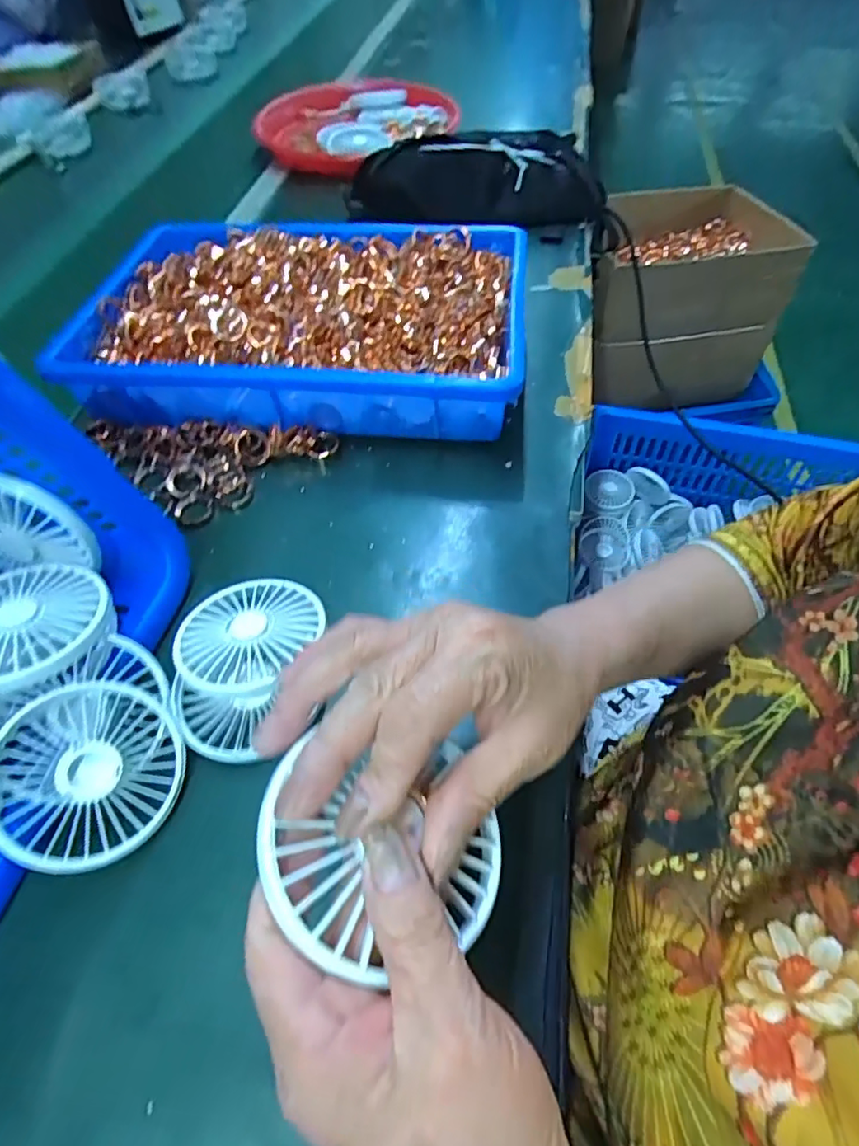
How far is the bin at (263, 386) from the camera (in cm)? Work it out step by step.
Endpoints: (41, 354), (526, 367)
Actual size ≈ 42.2 cm
Size in the image = √((526 − 41)² + (367 − 354)²) = 485 px
Focal length ≈ 560 px
Depth = focal length × actual size ÷ size in the image = 560 × 42.2 ÷ 485 = 48.7 cm
